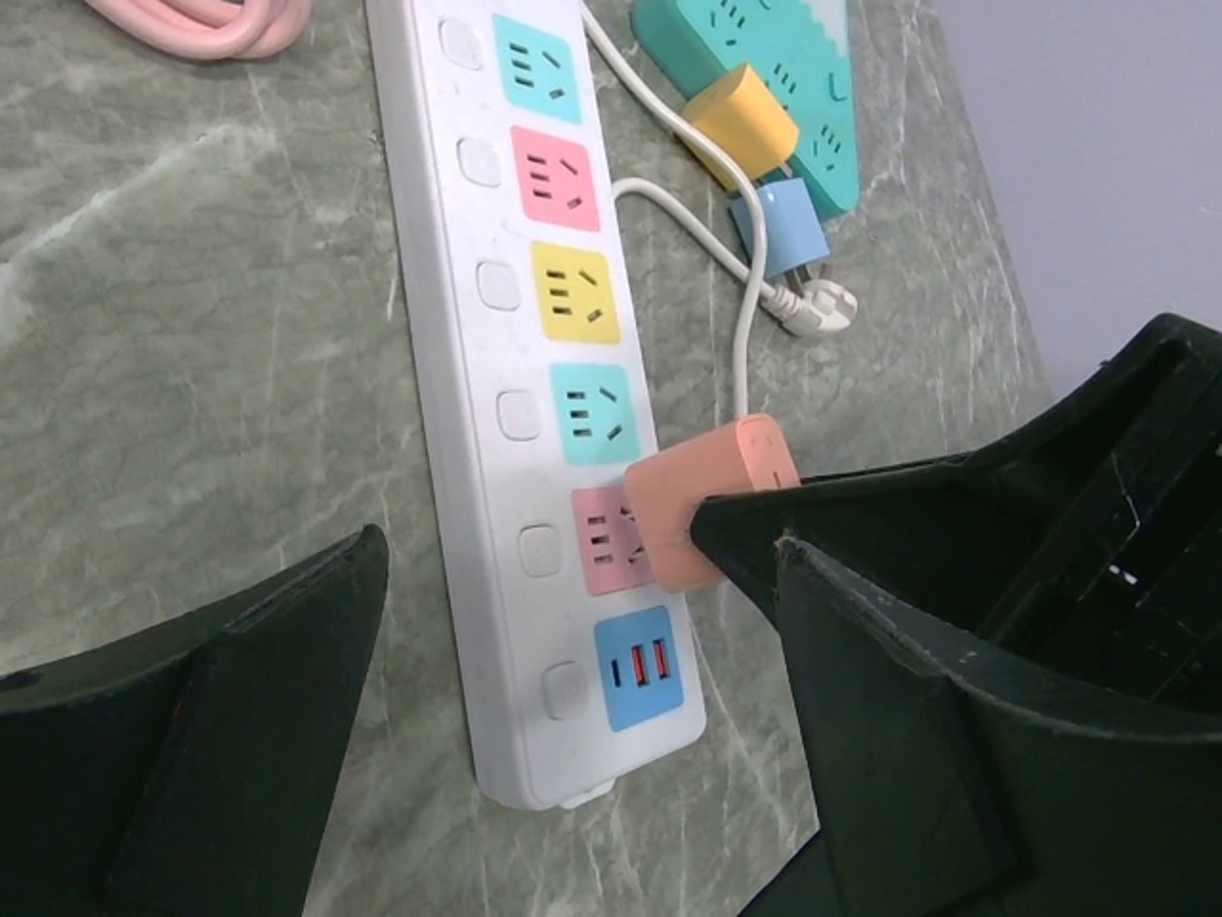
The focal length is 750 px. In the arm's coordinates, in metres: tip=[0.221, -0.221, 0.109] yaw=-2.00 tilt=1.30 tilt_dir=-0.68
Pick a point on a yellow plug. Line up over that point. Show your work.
Yellow plug: pixel (736, 113)
Where the gripper would land: (368, 599)
Offset right in the image ≈ 0.127 m
Offset up in the image ≈ 0.227 m
Image right, in the arm's axes = (cos(yaw), sin(yaw)) = (cos(-2.00), sin(-2.00)) = (-0.416, -0.909)
Image up, in the arm's axes = (-sin(yaw), cos(yaw)) = (0.909, -0.416)
Move = offset right · image right + offset up · image up = 0.127 · (-0.416, -0.909) + 0.227 · (0.909, -0.416) = (0.154, -0.210) m
New position = tip + move = (0.221, -0.221) + (0.154, -0.210) = (0.375, -0.431) m
Distance to move = √(0.154² + (-0.210)²) = 0.260 m
Lined up before the move (within 0.02 m)? 0.260 ≥ 0.02, so no
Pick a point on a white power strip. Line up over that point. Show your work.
White power strip: pixel (575, 648)
Where the gripper would land: (368, 599)
Offset right in the image ≈ 0.054 m
Offset up in the image ≈ -0.012 m
Image right, in the arm's axes = (cos(yaw), sin(yaw)) = (cos(-2.00), sin(-2.00)) = (-0.416, -0.909)
Image up, in the arm's axes = (-sin(yaw), cos(yaw)) = (0.909, -0.416)
Move = offset right · image right + offset up · image up = 0.054 · (-0.416, -0.909) + (-0.012) · (0.909, -0.416) = (-0.033, -0.044) m
New position = tip + move = (0.221, -0.221) + (-0.033, -0.044) = (0.188, -0.265) m
Distance to move = √((-0.033)² + (-0.044)²) = 0.055 m
Lined up before the move (within 0.02 m)? 0.055 ≥ 0.02, so no
